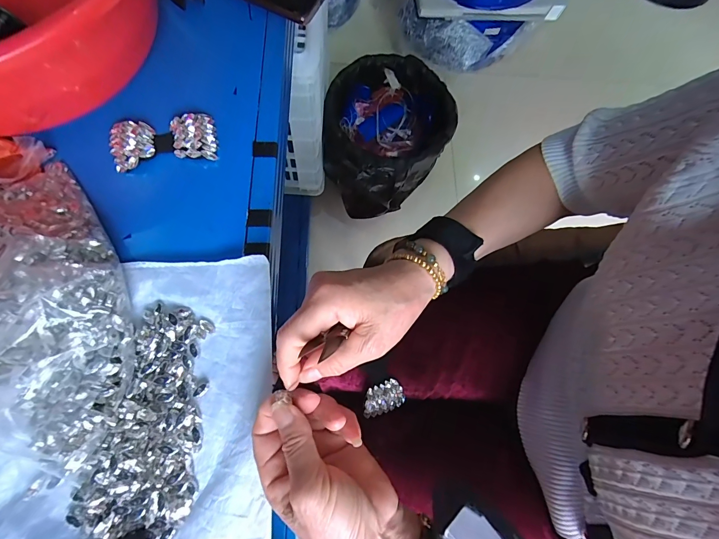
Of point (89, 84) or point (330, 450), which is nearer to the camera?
point (330, 450)

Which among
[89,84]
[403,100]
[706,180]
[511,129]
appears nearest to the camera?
[706,180]

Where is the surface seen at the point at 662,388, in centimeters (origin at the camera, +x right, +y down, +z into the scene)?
(17.3, 6.8, 19.5)

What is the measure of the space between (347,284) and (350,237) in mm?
787

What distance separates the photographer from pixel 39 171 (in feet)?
0.966

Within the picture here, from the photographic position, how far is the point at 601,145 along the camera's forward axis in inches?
10.14

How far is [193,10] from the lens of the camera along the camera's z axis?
351mm

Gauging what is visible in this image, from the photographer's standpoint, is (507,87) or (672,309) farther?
(507,87)

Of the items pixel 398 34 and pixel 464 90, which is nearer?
pixel 398 34

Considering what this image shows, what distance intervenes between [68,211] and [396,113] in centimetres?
75.2

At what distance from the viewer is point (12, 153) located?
11.02 inches

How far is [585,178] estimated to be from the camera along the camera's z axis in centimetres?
27.2

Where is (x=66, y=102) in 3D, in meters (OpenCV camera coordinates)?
(-0.249, -0.141, 0.289)

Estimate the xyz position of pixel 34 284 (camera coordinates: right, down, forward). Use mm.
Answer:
(-226, 10, 236)

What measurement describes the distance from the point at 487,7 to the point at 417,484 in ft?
3.992

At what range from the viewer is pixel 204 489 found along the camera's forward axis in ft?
0.820

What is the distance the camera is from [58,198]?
0.922 ft

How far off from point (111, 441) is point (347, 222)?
79.3 cm

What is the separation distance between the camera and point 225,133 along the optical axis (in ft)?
1.053

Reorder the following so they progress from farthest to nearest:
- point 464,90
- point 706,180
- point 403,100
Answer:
point 464,90 > point 403,100 > point 706,180

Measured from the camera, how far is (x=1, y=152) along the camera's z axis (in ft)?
0.903

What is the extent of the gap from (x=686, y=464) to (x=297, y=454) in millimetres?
208

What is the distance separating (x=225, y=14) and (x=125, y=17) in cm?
10.3
